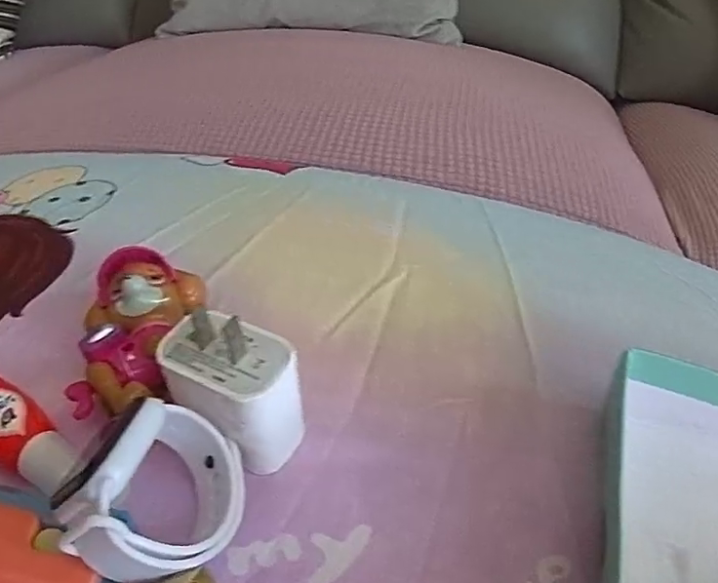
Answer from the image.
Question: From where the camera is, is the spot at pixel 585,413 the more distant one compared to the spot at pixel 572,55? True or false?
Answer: false

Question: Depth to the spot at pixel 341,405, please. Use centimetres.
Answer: 21.3

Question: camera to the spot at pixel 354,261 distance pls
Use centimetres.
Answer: 28.7

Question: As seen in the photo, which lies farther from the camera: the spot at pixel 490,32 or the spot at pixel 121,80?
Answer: spot at pixel 490,32

